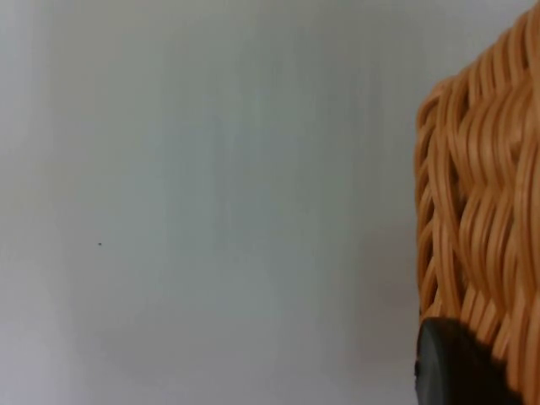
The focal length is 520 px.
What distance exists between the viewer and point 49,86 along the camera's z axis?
7.96 inches

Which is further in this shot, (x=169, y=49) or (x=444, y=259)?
(x=169, y=49)

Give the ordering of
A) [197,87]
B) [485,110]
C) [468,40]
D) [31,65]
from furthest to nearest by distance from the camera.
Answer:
[468,40]
[197,87]
[31,65]
[485,110]

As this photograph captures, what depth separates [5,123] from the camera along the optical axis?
196mm

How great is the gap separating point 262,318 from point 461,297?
147mm

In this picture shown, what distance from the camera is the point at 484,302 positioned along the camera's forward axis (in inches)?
4.24

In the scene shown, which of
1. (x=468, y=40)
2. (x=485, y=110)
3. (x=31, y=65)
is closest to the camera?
(x=485, y=110)

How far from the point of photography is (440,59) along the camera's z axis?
11.39 inches

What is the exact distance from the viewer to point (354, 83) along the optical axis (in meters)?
0.266

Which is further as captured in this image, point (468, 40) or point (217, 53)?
point (468, 40)

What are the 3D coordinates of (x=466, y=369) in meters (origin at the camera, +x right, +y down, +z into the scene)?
(0.039, 0.032, 0.106)

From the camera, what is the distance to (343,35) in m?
0.260

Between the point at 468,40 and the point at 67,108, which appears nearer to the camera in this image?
the point at 67,108

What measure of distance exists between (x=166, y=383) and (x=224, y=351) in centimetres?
2.9

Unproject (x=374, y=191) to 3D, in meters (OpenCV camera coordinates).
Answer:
(0.054, -0.011, 0.277)

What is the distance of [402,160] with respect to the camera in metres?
0.284

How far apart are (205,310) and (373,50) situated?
0.157 m

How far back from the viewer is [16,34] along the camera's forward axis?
0.641ft

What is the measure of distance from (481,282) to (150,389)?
0.169 m

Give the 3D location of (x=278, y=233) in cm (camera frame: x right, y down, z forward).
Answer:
(0.2, 1.1, 25.3)

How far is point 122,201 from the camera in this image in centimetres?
21.8

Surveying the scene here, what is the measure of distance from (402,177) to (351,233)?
1.73 inches

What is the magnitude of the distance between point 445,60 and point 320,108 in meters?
0.086
